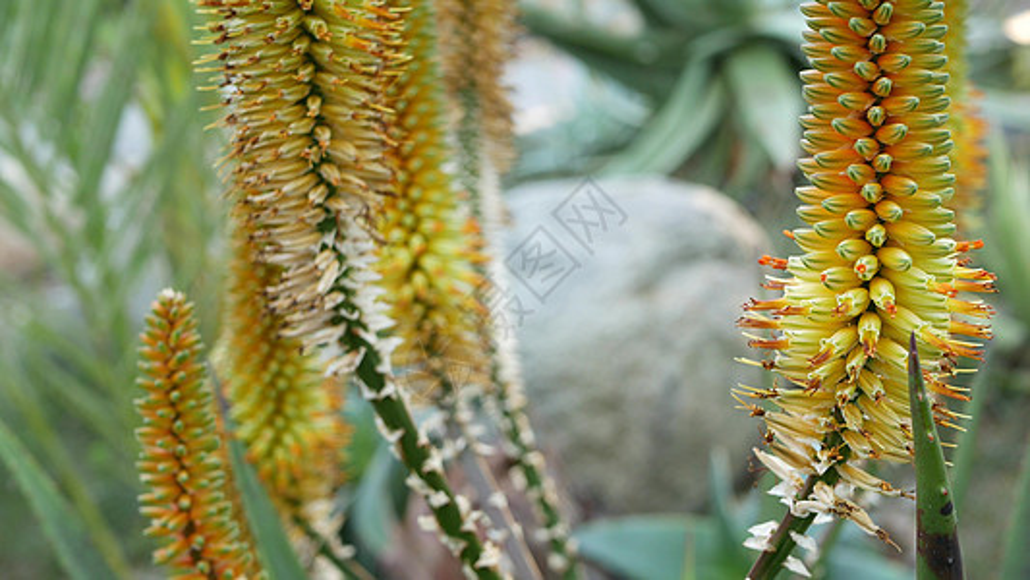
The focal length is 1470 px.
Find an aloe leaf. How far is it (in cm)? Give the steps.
Location: (768, 99)
Edges: (748, 45), (791, 165)
Size in the image = √((791 - 748)² + (165 - 45)²) = 127 px
Real size ≈ 22.7 cm
Distance from the camera = focal length · real size / size in the image = 1470 · 22.7 / 127 = 262.7 cm
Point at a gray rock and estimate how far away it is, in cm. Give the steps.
Location: (632, 333)
Edges: (617, 182), (652, 507)
Size in the image = √((652 - 617)² + (507 - 182)²) = 327 px
Real size ≈ 44.6 cm
Distance from the camera = focal length · real size / size in the image = 1470 · 44.6 / 327 = 200.5 cm
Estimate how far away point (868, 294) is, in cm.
93.9
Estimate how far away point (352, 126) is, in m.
0.993
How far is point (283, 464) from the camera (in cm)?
111.9
